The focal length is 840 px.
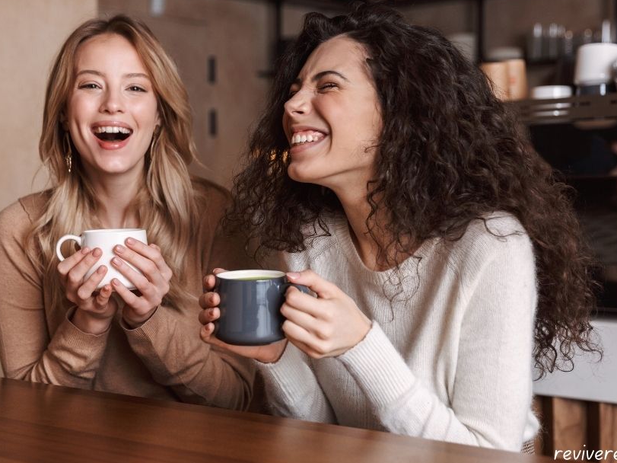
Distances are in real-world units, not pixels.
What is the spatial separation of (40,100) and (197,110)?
2.44 meters

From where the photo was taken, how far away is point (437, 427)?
44.9 inches

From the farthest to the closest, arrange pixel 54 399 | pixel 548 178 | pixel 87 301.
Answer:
pixel 548 178 → pixel 87 301 → pixel 54 399

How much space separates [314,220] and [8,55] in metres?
1.57

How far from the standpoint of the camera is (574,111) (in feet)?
5.94

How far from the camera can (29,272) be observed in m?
1.61

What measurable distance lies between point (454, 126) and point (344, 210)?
0.27 metres

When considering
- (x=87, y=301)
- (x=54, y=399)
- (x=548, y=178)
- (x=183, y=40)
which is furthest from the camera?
(x=183, y=40)

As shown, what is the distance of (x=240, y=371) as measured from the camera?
63.9 inches

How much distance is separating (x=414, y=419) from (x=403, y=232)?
324mm

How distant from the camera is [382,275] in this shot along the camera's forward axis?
1.37 m

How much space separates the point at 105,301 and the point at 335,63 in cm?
54

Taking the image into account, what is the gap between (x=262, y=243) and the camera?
1.52 metres

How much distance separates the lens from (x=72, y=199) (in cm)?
168

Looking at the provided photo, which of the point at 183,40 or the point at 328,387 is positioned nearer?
the point at 328,387

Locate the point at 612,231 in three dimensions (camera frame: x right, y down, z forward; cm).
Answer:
(63, 0, 178)

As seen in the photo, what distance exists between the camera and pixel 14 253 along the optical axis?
1.61 metres

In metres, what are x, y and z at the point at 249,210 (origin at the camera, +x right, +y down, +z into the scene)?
(-0.11, -0.04, 1.57)

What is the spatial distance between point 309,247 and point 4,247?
60 cm

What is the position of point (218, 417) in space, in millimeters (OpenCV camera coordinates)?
(-105, 218, 984)

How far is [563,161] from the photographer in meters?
1.82

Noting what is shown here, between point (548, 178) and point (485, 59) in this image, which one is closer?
point (548, 178)

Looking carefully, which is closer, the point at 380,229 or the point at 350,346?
the point at 350,346
